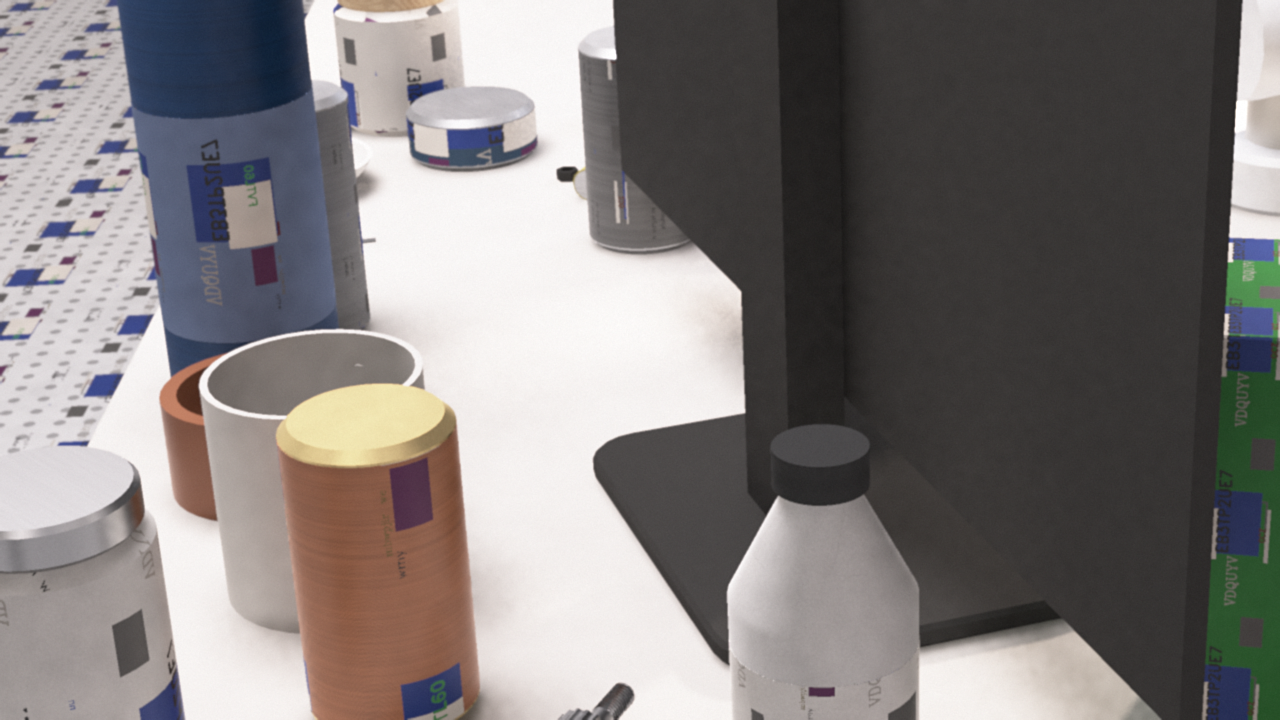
Input: Please report the distance between the lens and pixel (1081, 648). Answer in inches.
Output: 35
Input: Which is at less depth: pixel (531, 673) or the can at (472, 128)?
Output: pixel (531, 673)
Input: Based on this photo, what's the distance between the bolt at (606, 706) and the bottle at (823, 594)? Answer in inches.
Output: 7
Input: Tell me which of the bolt at (606, 706) and the bottle at (823, 594) sits nearer to the lens.
Output: bottle
Input: How far is the monitor at (955, 297) from where the picture was taken? Answer in inches.
Output: 32
Input: Who's farther from the camera here, pixel (1271, 198) or pixel (729, 544)?
Output: pixel (1271, 198)
